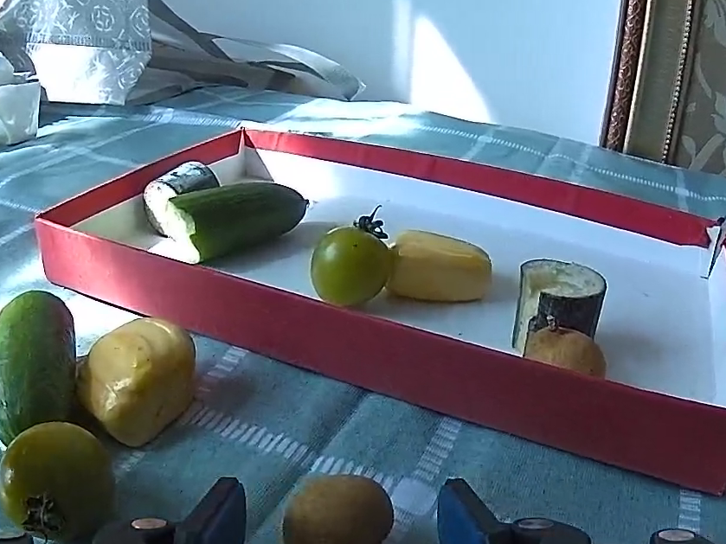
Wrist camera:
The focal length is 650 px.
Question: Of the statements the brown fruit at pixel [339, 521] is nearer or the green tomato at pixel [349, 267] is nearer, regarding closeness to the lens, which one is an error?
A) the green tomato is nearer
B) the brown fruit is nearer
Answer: A

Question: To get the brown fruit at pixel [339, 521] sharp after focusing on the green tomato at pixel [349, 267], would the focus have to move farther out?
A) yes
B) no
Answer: B

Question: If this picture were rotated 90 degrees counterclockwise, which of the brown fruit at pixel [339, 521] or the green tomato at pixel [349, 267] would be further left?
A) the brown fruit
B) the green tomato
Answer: B

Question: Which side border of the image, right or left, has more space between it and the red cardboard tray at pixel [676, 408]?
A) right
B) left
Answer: B

